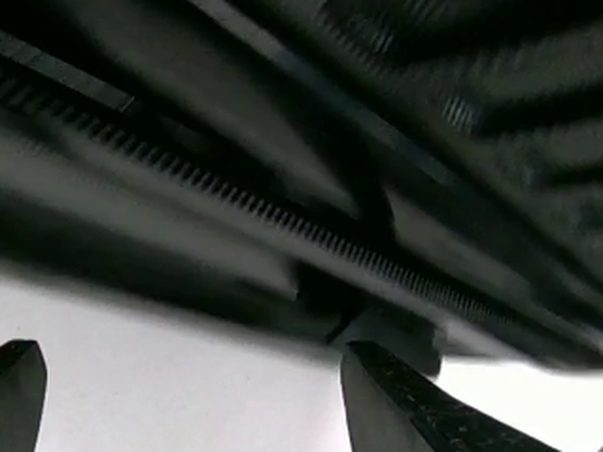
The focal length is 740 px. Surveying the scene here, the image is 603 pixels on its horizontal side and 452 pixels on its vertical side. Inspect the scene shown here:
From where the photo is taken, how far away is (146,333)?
0.721ft

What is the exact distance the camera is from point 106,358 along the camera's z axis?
8.14 inches

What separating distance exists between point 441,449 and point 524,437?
0.013 metres

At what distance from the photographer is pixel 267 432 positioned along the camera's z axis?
0.839ft

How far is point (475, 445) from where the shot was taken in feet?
0.298

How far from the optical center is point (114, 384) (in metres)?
0.207

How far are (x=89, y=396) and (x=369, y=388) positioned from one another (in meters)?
0.104

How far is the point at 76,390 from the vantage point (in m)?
0.197

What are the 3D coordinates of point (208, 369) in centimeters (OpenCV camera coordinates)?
(-3.1, 4.7, 23.8)

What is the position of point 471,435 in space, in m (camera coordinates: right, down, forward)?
(0.021, 0.026, 0.094)

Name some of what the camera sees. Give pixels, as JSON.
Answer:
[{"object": "zipper teeth", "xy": [176, 169]}]

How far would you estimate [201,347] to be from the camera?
23.7 cm

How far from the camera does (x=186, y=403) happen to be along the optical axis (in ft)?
0.750
